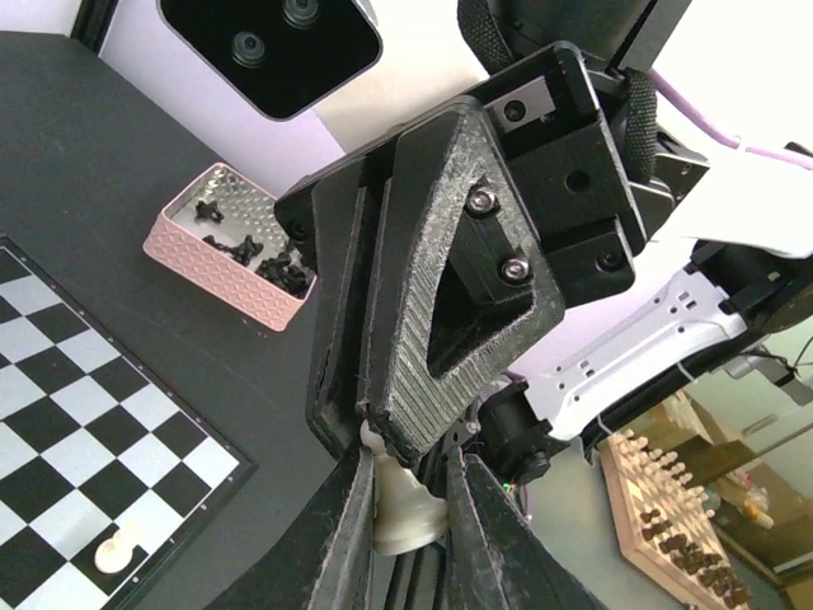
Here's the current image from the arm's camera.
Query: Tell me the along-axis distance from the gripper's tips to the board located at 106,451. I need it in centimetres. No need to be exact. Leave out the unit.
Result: 19
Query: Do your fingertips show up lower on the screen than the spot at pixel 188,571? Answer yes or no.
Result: no
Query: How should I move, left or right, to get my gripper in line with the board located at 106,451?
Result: left
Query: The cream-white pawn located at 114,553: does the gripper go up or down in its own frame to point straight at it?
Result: down
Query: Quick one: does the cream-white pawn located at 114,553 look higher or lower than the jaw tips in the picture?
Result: lower
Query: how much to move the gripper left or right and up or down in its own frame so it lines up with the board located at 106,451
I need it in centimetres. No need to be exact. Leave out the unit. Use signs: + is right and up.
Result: -21, -16
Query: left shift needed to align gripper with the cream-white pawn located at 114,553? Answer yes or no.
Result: yes
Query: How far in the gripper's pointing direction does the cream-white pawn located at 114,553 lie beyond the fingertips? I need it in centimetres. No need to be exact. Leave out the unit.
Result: 13
